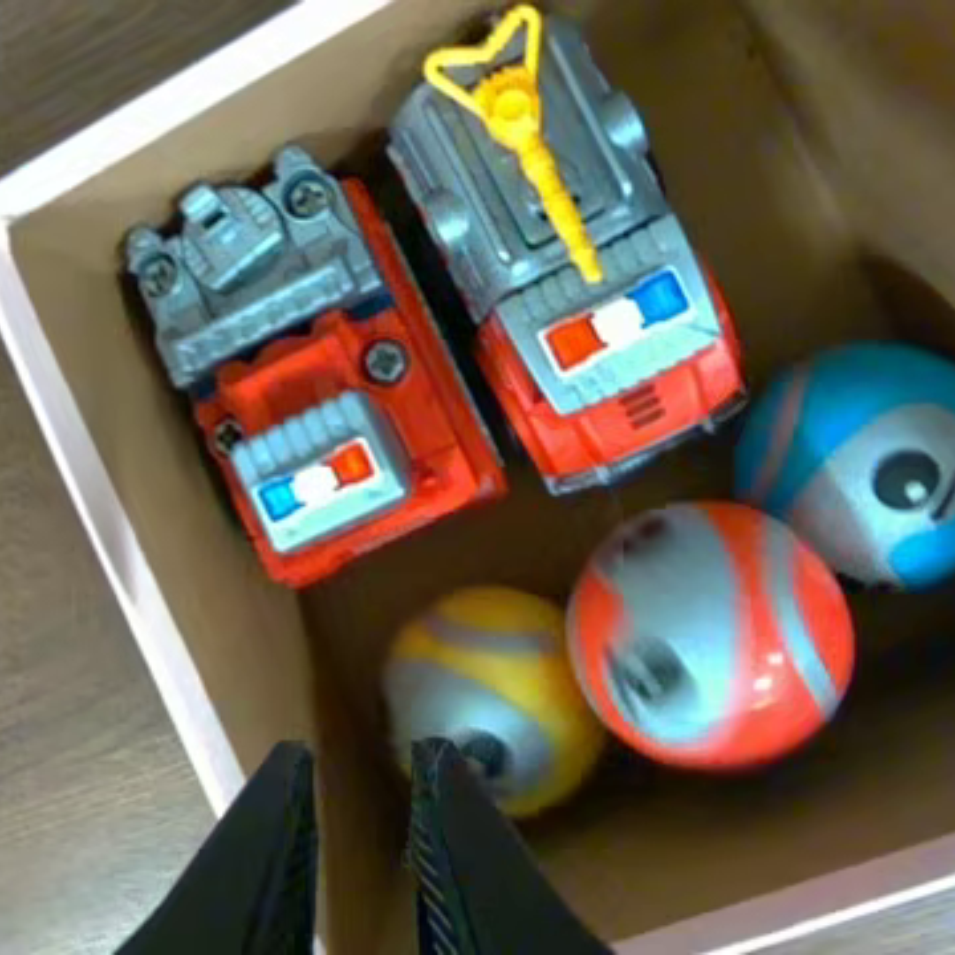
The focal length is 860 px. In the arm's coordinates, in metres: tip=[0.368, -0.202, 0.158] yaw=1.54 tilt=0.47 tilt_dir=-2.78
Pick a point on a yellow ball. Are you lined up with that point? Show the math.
Yellow ball: pixel (486, 696)
Going straight down, the gripper lands at: (464, 604)
Offset right in the picture ≈ 0.007 m
Offset up in the picture ≈ -0.019 m
Picture right, in the arm's axes = (cos(yaw), sin(yaw)) = (cos(1.54), sin(1.54)) = (0.031, 1.000)
Picture up, in the arm's axes = (-sin(yaw), cos(yaw)) = (-1.000, 0.031)
Move = offset right × picture right + offset up × picture up = 0.007 × (0.031, 1.000) + (-0.019) × (-1.000, 0.031) = (0.019, 0.006) m
Target = tip + move = (0.368, -0.202) + (0.019, 0.006) = (0.387, -0.196) m
Distance to move = √(0.019² + 0.006²) = 0.01992 m
Lined up (within 0.02 m)? 0.01992 < 0.02, so yes
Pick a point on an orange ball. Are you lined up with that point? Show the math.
Orange ball: pixel (706, 637)
Going straight down, the gripper lands at: (464, 604)
Offset right in the picture ≈ 0.053 m
Offset up in the picture ≈ 0.000 m
Picture right, in the arm's axes = (cos(yaw), sin(yaw)) = (cos(1.54), sin(1.54)) = (0.031, 1.000)
Picture up, in the arm's axes = (-sin(yaw), cos(yaw)) = (-1.000, 0.031)
Move = offset right × picture right + offset up × picture up = 0.053 × (0.031, 1.000) + 0.000 × (-1.000, 0.031) = (0.002, 0.053) m
Target = tip + move = (0.368, -0.202) + (0.002, 0.053) = (0.370, -0.149) m
Distance to move = √(0.002² + 0.053²) = 0.053 m
Lined up (within 0.02 m)? 0.053 ≥ 0.02, so no
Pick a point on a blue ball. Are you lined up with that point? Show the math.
Blue ball: pixel (890, 465)
Going straight down, the gripper lands at: (464, 604)
Offset right in the picture ≈ 0.095 m
Offset up in the picture ≈ 0.036 m
Picture right, in the arm's axes = (cos(yaw), sin(yaw)) = (cos(1.54), sin(1.54)) = (0.031, 1.000)
Picture up, in the arm's axes = (-sin(yaw), cos(yaw)) = (-1.000, 0.031)
Move = offset right × picture right + offset up × picture up = 0.095 × (0.031, 1.000) + 0.036 × (-1.000, 0.031) = (-0.033, 0.096) m
Target = tip + move = (0.368, -0.202) + (-0.033, 0.096) = (0.335, -0.106) m
Distance to move = √((-0.033)² + 0.096²) = 0.102 m
Lined up (within 0.02 m)? 0.102 ≥ 0.02, so no
